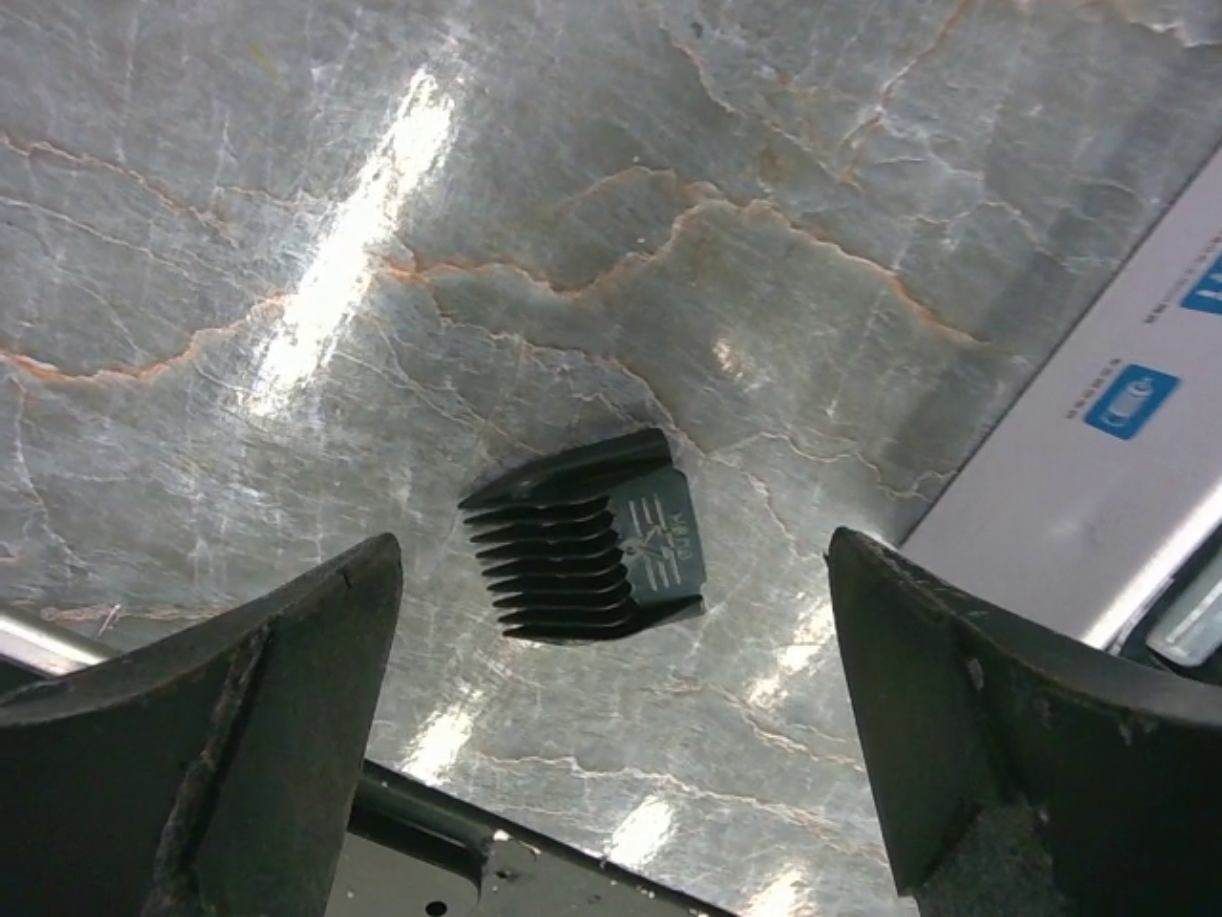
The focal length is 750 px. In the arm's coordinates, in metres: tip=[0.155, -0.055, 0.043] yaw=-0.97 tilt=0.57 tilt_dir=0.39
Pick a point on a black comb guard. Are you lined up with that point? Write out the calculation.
Black comb guard: pixel (590, 537)
Spot straight below the gripper: (601, 510)
Offset right in the image ≈ -0.003 m
Offset up in the image ≈ -0.006 m
Image right, in the arm's axes = (cos(yaw), sin(yaw)) = (cos(-0.97), sin(-0.97)) = (0.565, -0.825)
Image up, in the arm's axes = (-sin(yaw), cos(yaw)) = (0.825, 0.565)
Move = offset right * image right + offset up * image up = -0.003 * (0.565, -0.825) + (-0.006) * (0.825, 0.565) = (-0.007, -0.001) m
Goal = tip + move = (0.155, -0.055) + (-0.007, -0.001) = (0.148, -0.056) m
Distance to move = sqrt((-0.007)^2 + (-0.001)^2) = 0.007 m
Lined up (within 0.02 m)? 0.007 < 0.02, so yes
